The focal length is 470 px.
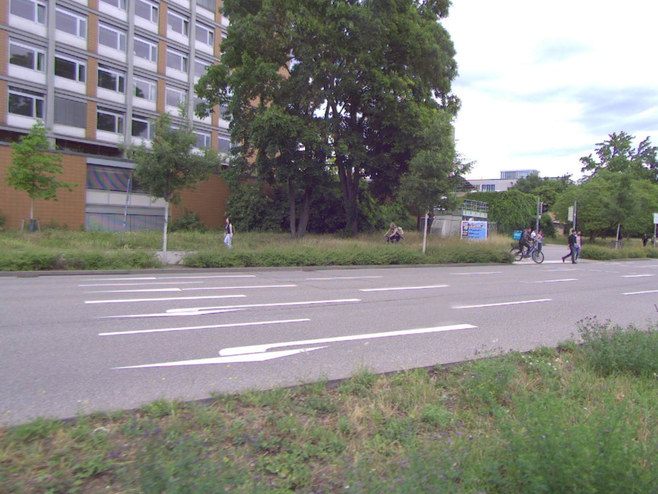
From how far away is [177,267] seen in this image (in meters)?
15.1

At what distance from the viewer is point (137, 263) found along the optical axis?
1489 centimetres

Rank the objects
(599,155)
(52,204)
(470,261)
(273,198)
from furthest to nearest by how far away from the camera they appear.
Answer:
(599,155) → (273,198) → (52,204) → (470,261)

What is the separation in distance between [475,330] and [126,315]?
17.3 ft

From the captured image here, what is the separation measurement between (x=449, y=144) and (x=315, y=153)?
24.4 feet

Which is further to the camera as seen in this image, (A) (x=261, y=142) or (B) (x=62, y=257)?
(A) (x=261, y=142)

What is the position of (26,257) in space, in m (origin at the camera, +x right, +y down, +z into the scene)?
(-8.81, 0.30, 13.48)

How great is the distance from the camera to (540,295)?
10520mm

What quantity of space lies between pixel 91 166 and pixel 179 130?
1557cm

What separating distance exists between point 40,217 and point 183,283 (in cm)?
1965

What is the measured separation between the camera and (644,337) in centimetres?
501

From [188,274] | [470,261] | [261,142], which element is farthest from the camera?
[261,142]

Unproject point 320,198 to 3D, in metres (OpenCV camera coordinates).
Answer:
(-0.71, -3.89, 38.77)

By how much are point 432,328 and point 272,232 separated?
2773 centimetres

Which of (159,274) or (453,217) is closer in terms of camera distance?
(159,274)

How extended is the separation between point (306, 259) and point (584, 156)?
61.7m

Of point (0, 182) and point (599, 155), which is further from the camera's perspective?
point (599, 155)

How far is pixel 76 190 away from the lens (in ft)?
91.1

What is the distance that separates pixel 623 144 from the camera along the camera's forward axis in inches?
2588

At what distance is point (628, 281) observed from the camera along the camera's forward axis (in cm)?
1488

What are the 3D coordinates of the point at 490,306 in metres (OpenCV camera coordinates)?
(3.04, 1.08, 8.88)

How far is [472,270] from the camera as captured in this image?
59.7 feet

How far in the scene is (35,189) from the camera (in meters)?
21.1
